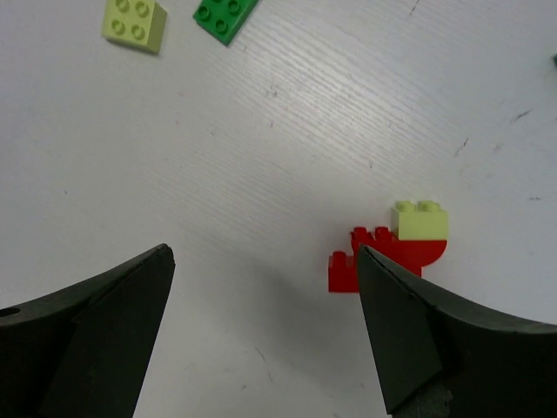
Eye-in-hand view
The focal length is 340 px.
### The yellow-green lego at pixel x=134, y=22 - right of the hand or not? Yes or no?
no

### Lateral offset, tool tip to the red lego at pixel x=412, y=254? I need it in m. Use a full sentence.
Relative to the jaws, the side-to-side position of the red lego at pixel x=412, y=254 is 0.097 meters right.

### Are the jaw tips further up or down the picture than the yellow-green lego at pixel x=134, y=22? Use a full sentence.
The jaw tips are further down in the picture.

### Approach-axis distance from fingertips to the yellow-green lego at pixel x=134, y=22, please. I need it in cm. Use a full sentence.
Ignoring sideways offset, the yellow-green lego at pixel x=134, y=22 is ahead of the fingertips along the gripper's pointing direction by 18.5 centimeters.

